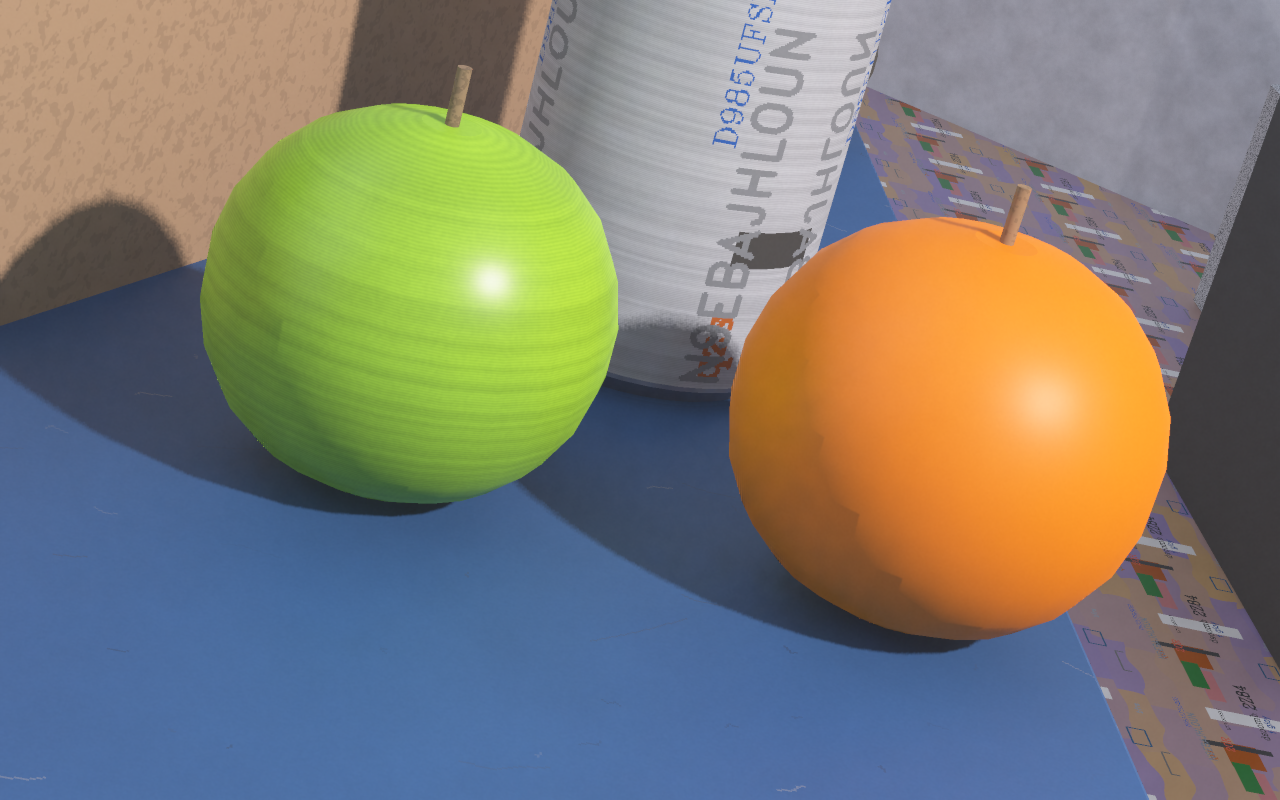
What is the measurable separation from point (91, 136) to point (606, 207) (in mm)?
99

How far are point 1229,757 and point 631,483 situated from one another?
2.057 meters

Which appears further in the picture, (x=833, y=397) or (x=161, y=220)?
(x=161, y=220)

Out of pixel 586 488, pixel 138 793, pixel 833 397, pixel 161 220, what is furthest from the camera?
pixel 161 220

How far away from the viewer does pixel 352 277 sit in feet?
1.281

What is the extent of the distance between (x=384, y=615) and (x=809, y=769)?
7.1 cm

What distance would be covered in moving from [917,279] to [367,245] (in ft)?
0.293

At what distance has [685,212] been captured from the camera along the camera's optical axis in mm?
481

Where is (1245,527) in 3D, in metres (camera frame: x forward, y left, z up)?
(2.779, -0.682, -0.144)

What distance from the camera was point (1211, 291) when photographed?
3032 mm

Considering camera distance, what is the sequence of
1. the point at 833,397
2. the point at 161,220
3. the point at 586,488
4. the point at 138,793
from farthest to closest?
the point at 161,220
the point at 586,488
the point at 833,397
the point at 138,793

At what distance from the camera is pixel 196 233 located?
0.503m

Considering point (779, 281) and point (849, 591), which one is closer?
point (849, 591)

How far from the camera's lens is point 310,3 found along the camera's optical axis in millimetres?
507

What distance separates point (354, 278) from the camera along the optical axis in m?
0.390

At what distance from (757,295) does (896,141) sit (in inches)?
146.27

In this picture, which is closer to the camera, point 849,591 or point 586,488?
point 849,591

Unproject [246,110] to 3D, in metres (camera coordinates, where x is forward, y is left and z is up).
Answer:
(0.502, 0.080, 0.059)

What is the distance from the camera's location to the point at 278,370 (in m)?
0.397

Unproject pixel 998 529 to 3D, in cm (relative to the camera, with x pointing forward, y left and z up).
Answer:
(39.5, -5.7, -2.1)

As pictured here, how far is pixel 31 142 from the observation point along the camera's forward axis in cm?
44.2

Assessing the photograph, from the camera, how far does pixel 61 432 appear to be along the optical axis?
0.422 meters

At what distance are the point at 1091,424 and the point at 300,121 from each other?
0.201 meters
